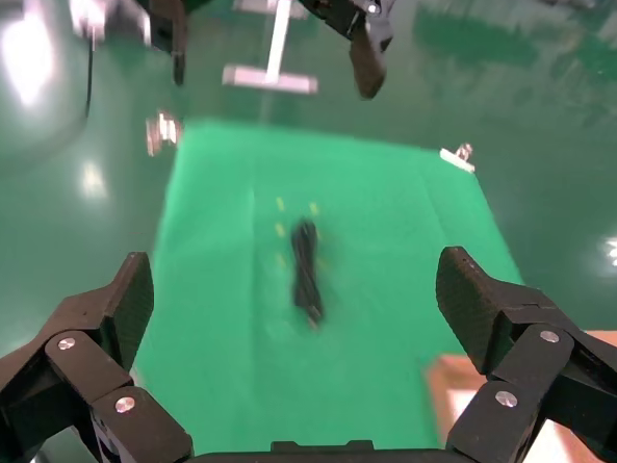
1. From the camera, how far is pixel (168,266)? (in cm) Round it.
It's roughly 58 cm from the lens.
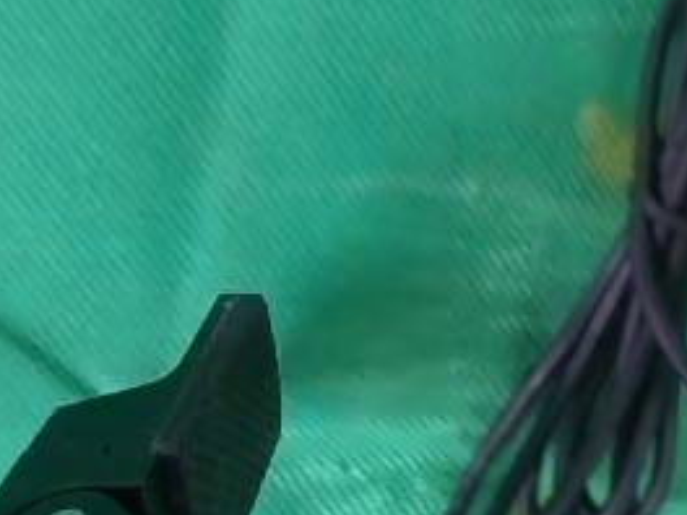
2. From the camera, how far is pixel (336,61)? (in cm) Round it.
It's roughly 15 cm from the lens.
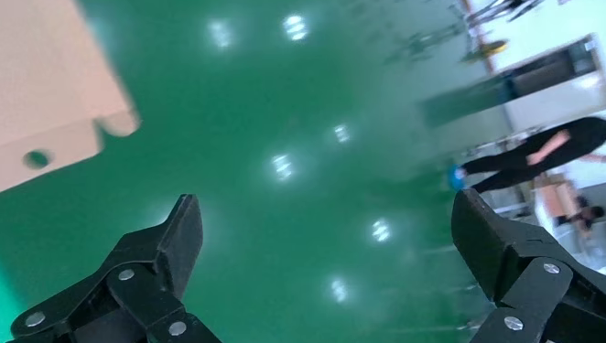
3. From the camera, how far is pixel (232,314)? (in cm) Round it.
It's roughly 63 cm from the lens.
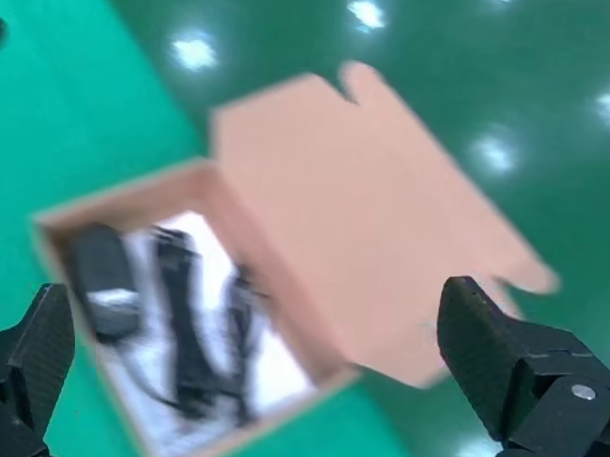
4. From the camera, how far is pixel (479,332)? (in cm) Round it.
It's roughly 13 cm from the lens.
